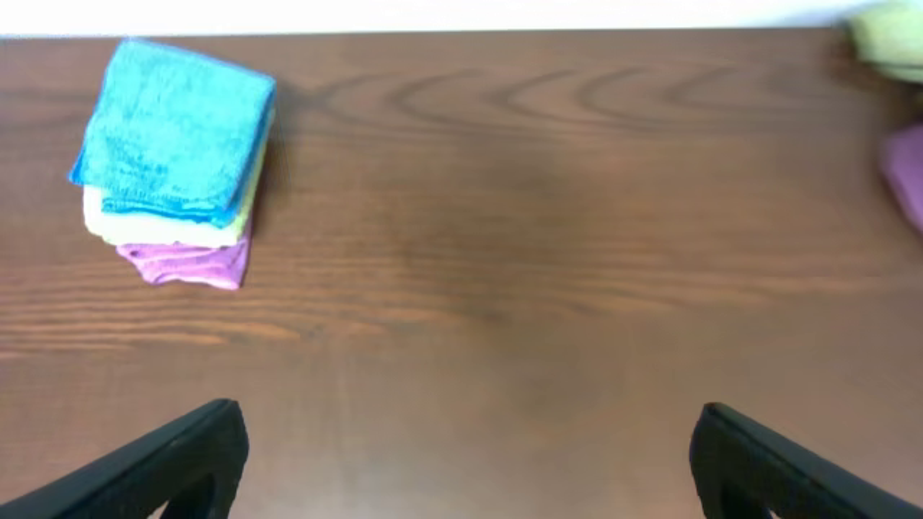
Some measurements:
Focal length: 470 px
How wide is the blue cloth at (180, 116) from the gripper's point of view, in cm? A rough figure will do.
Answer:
Around 12 cm
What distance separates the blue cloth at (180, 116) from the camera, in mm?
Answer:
Around 367 mm
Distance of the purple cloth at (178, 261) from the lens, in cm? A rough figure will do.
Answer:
Around 39 cm
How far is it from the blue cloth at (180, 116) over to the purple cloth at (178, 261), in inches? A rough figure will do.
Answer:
Around 5 in
